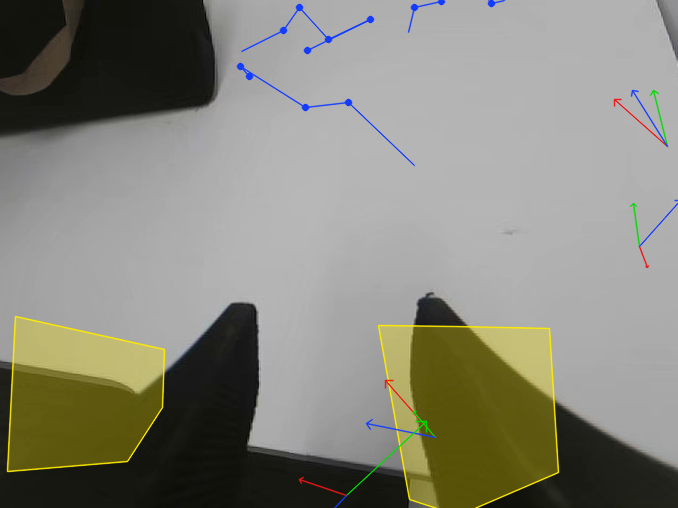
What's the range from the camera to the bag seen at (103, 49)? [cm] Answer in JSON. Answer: {"value_cm": 36.5}
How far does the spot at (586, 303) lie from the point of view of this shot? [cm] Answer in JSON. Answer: {"value_cm": 35.4}
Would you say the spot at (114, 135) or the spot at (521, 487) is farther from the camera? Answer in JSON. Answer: {"value": "spot at (114, 135)"}
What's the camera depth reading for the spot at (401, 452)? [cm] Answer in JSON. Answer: {"value_cm": 30.0}
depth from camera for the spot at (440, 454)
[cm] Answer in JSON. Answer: {"value_cm": 10.1}
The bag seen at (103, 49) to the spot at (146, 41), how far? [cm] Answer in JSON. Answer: {"value_cm": 3.0}
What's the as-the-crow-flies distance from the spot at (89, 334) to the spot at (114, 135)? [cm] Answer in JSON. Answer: {"value_cm": 16.8}
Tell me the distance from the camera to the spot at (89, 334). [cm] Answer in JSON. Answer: {"value_cm": 32.9}
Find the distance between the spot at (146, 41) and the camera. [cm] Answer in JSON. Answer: {"value_cm": 36.5}
